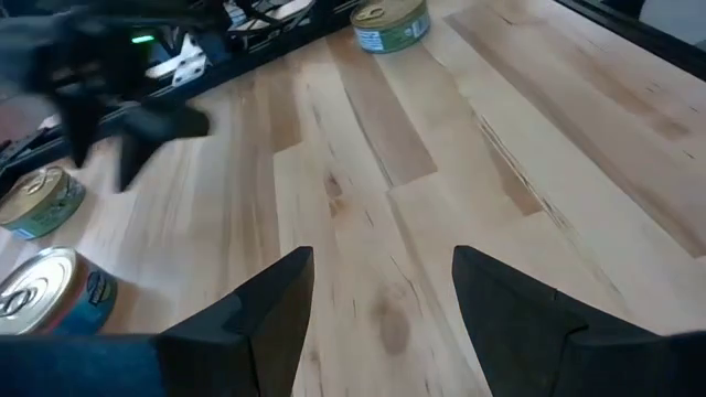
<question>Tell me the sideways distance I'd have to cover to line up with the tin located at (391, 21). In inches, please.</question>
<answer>right 1.0 inches</answer>
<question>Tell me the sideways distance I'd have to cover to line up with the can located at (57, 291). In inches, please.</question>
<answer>left 9.0 inches</answer>
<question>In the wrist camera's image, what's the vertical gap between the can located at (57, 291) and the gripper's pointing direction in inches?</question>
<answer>down 3.7 inches</answer>
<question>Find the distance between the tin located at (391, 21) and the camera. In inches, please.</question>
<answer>~14.8 inches</answer>
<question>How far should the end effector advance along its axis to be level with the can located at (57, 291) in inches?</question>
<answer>~4.9 inches</answer>
